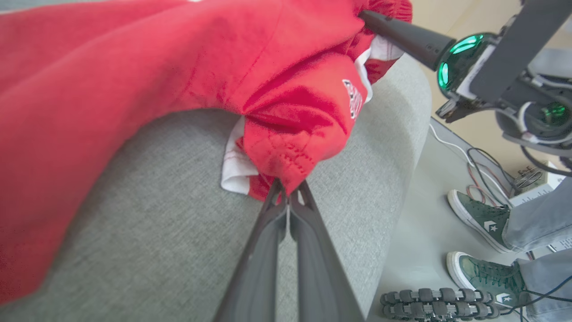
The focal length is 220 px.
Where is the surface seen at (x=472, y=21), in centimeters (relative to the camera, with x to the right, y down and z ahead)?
(71.4, -51.7, 80.2)

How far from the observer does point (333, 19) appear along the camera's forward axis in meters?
0.15

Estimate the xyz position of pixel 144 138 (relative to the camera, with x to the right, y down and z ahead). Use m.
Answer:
(-0.073, -0.009, 0.111)

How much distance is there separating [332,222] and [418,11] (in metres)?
1.08

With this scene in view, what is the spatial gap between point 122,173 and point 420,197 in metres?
0.85

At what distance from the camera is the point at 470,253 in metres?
0.67

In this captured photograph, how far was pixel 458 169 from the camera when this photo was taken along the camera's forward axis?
930 millimetres

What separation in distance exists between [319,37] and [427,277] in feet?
2.26

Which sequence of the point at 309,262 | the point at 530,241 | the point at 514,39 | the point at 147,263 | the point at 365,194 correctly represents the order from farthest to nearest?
1. the point at 530,241
2. the point at 365,194
3. the point at 514,39
4. the point at 147,263
5. the point at 309,262

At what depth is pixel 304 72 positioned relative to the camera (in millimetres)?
111

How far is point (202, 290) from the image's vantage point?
92 mm

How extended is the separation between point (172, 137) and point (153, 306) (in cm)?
7.8

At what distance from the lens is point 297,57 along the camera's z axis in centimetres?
11.0

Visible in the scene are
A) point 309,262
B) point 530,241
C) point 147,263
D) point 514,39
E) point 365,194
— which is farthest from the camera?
point 530,241

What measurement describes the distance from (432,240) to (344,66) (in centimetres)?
73.3

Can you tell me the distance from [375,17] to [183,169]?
18.6 cm

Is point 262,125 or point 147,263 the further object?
point 262,125

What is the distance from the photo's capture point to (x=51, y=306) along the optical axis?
68 mm

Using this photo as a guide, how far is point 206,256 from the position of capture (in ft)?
0.32

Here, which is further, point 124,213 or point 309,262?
point 124,213

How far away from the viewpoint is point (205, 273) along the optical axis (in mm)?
95

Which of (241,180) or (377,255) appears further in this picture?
(377,255)

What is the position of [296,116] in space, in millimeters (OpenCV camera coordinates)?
(5, -18, 104)
